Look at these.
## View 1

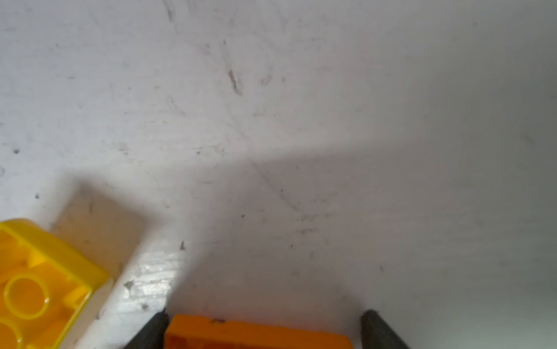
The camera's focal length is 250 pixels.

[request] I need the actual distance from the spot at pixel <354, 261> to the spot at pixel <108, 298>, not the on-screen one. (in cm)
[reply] 9.5cm.
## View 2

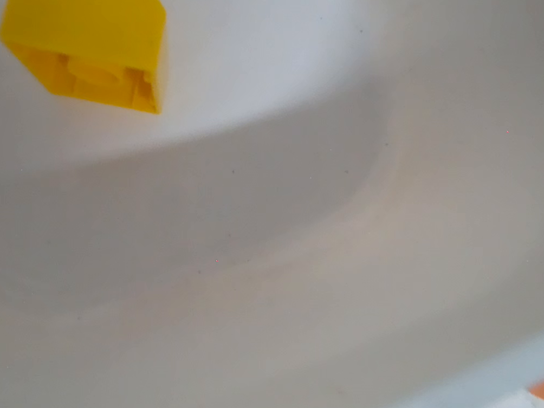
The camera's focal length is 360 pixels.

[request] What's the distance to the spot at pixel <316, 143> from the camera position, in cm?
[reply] 11.1cm.
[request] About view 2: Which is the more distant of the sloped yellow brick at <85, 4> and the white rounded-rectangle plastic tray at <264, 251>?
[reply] The white rounded-rectangle plastic tray.
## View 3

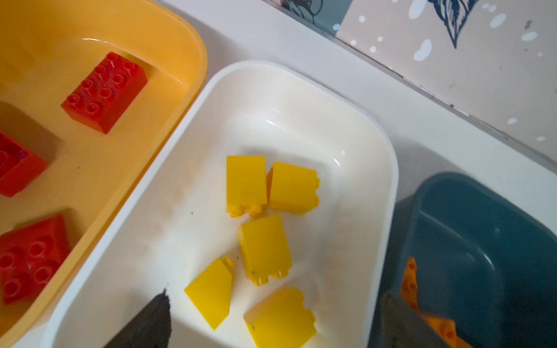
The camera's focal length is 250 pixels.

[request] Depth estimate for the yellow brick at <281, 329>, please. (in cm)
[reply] 17.7cm.
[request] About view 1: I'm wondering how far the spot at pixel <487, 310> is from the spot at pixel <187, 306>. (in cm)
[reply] 11.5cm.
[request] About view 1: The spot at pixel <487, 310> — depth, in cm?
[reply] 10.0cm.
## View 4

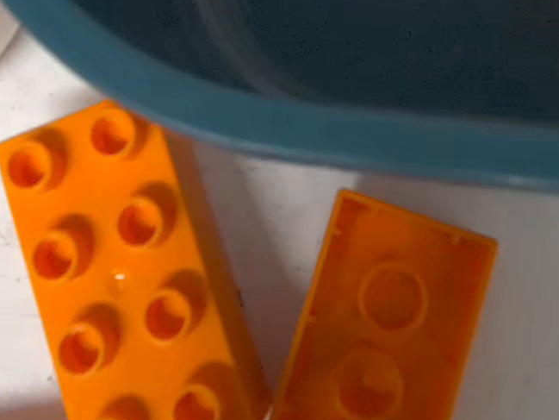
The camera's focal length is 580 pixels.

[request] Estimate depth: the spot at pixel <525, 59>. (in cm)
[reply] 11.5cm.
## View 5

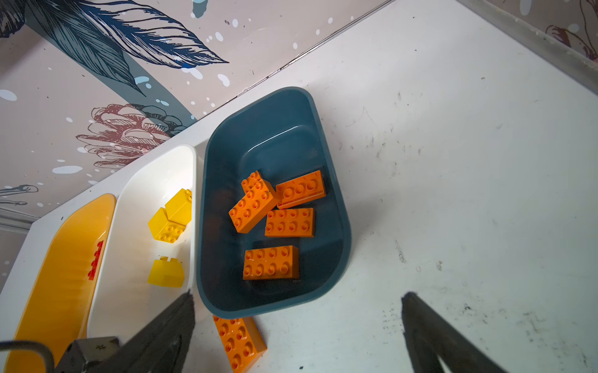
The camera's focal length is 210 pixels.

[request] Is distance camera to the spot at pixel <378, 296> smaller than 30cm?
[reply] Yes.
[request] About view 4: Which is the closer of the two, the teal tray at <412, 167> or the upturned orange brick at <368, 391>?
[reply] The teal tray.
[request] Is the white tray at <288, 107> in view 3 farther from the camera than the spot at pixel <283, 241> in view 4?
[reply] Yes.
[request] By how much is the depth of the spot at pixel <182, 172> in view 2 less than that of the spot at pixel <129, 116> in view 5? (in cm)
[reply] 37.0cm.
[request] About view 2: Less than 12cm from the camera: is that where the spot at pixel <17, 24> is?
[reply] Yes.
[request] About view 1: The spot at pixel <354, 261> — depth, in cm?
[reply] 9.5cm.
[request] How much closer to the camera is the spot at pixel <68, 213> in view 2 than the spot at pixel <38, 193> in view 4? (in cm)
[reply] 2.1cm.
